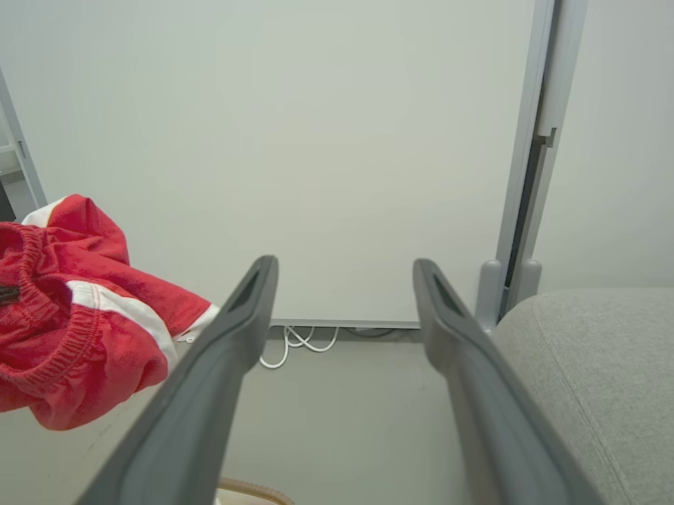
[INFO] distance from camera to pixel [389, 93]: 58.0 centimeters.
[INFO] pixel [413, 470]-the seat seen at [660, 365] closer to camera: The seat seen at [660, 365].
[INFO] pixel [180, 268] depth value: 79.3 centimeters.
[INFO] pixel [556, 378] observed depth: 30.7 centimeters.
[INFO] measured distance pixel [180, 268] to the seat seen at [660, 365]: 82.2 centimeters.
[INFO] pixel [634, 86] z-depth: 52.3 centimeters.
